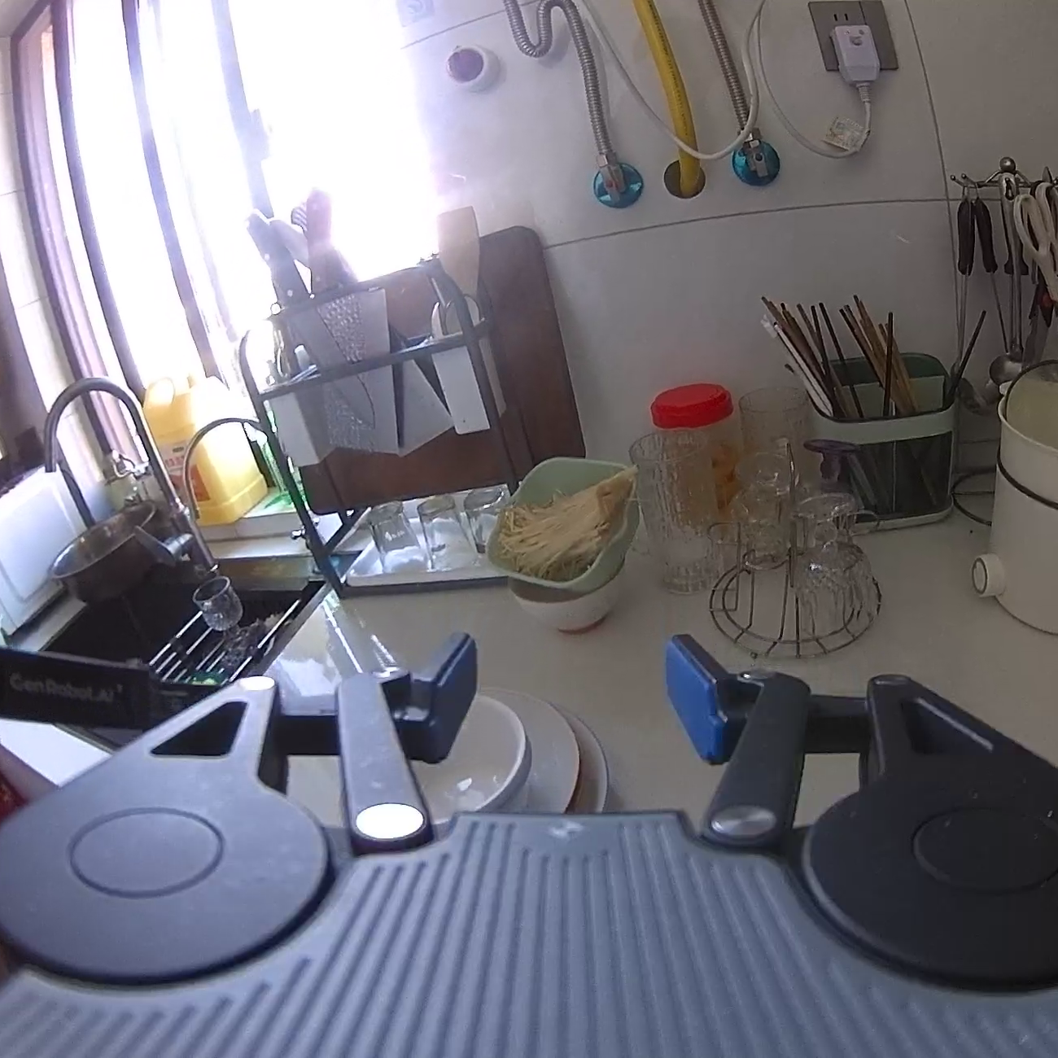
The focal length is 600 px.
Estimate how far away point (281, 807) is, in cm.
5.4
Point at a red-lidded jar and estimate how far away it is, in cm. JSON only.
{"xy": [701, 405], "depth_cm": 62.3}
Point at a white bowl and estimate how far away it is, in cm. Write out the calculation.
Position in the image: (566, 611)
Edge pixels: (522, 608), (619, 597)
Apparent size = √((619 − 522)² + (608 − 597)²) = 98 px
Physical size ≈ 9.2 cm
Depth = focal length × physical size ÷ apparent size = 600 × 9.2 ÷ 98 = 56.3 cm
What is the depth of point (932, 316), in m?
0.588
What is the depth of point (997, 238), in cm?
47.8
